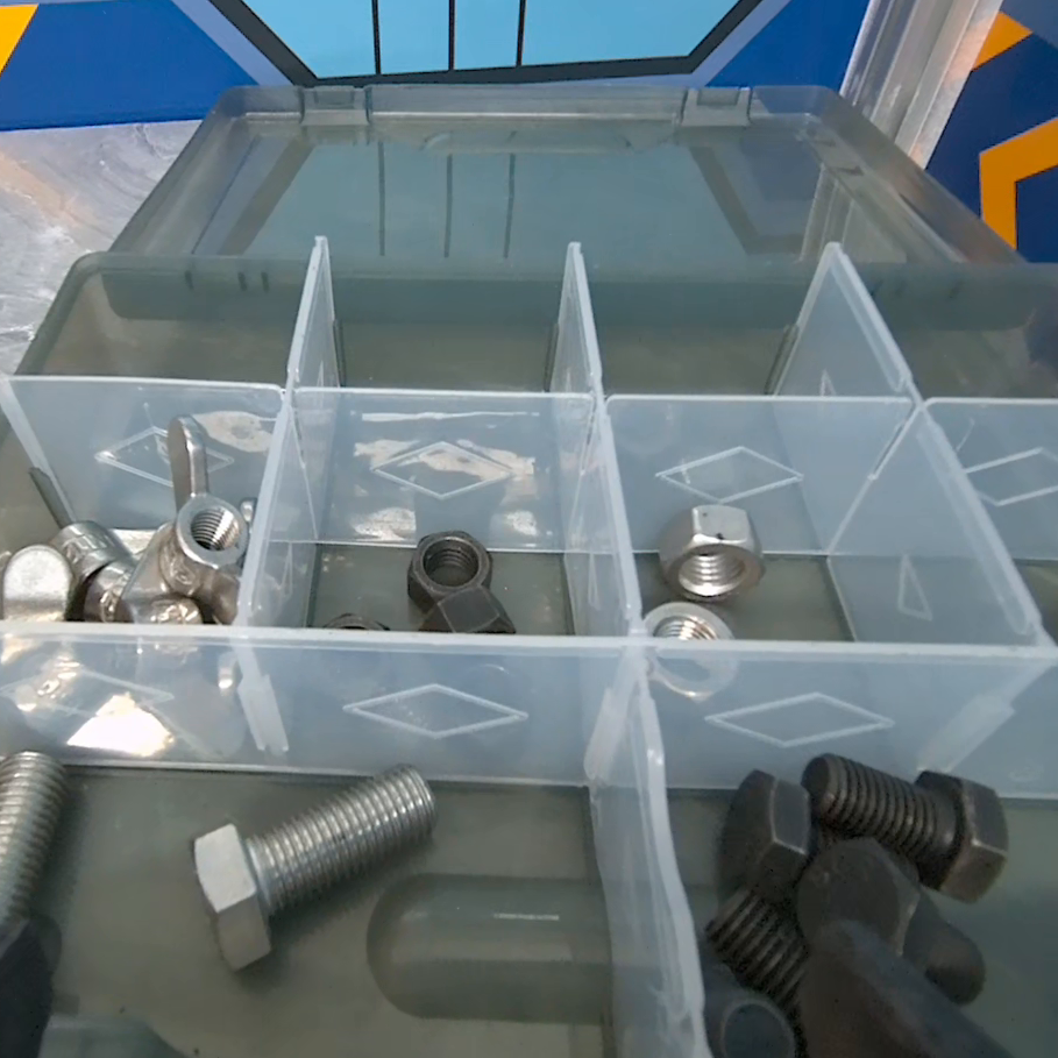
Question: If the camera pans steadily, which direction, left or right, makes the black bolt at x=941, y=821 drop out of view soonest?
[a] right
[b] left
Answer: [b] left

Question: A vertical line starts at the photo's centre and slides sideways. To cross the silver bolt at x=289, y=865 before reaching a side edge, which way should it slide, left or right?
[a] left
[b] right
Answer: [a] left

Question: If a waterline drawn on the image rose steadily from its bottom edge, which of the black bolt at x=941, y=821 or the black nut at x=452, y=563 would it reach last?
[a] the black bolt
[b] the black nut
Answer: [b] the black nut

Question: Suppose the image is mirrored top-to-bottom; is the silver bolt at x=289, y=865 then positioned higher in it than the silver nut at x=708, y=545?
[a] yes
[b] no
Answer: [a] yes

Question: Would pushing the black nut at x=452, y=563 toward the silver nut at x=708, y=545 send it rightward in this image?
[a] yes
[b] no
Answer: [a] yes

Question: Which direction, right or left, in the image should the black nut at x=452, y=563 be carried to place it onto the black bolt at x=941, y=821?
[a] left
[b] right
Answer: [b] right

